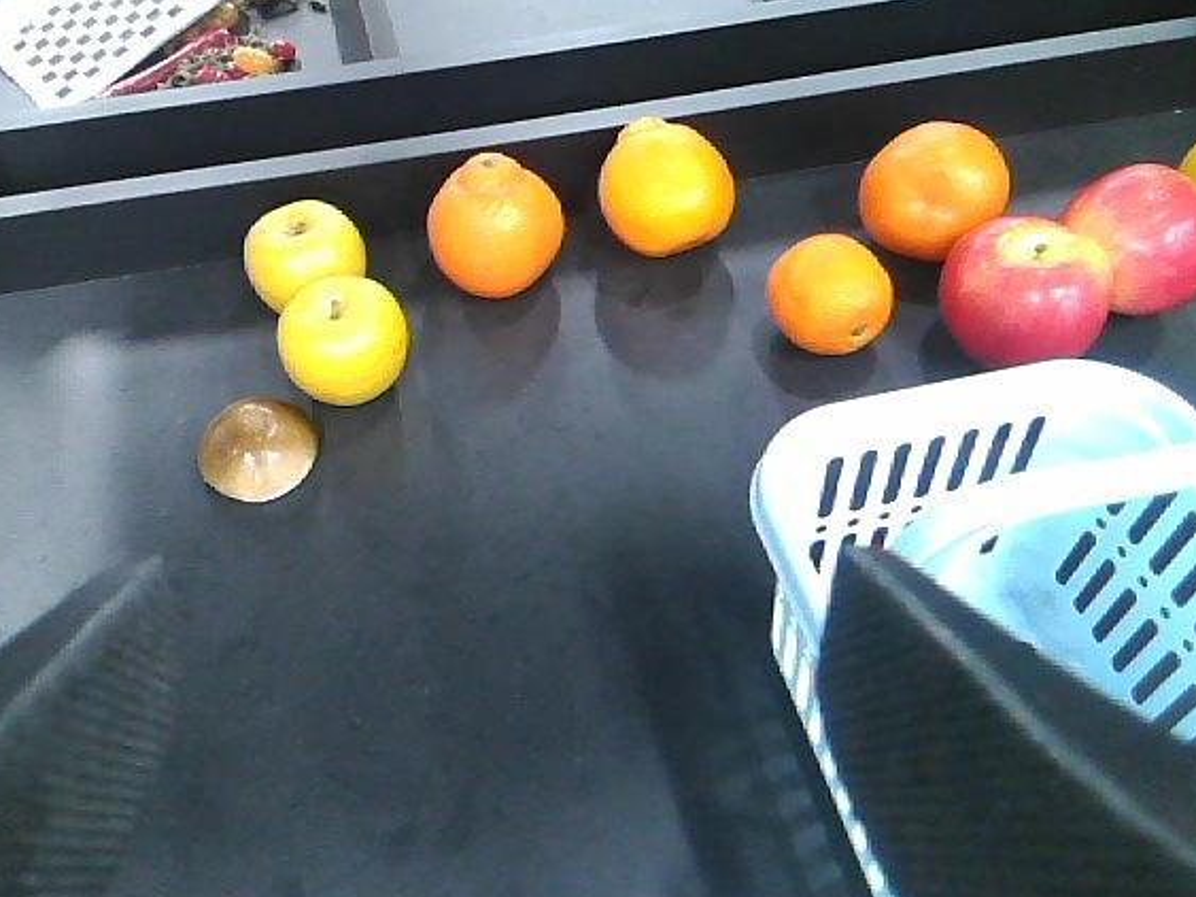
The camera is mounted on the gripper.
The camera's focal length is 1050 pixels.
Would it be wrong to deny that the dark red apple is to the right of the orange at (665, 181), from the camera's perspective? yes
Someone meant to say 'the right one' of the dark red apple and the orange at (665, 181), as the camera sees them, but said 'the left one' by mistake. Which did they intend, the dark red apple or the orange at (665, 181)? the dark red apple
